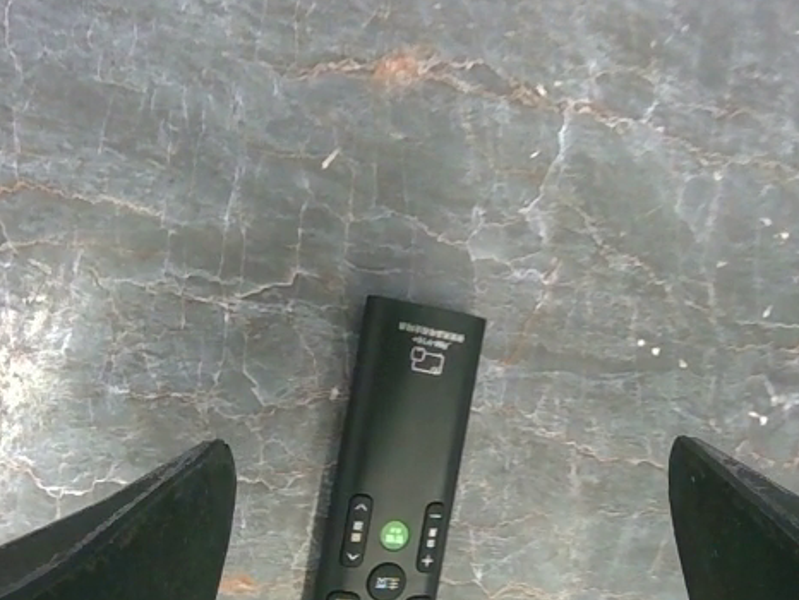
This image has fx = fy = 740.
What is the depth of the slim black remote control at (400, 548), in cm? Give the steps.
Actual size ≈ 3.8 cm
Endpoints: (325, 535), (443, 556)
Apparent size = √((443 − 325)² + (556 − 535)²) = 120 px
Distance from the camera = focal length × actual size ÷ apparent size = 740 × 3.8 ÷ 120 = 23.4 cm
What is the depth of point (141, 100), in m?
0.207
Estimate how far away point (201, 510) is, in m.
0.126
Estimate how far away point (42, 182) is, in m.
0.199
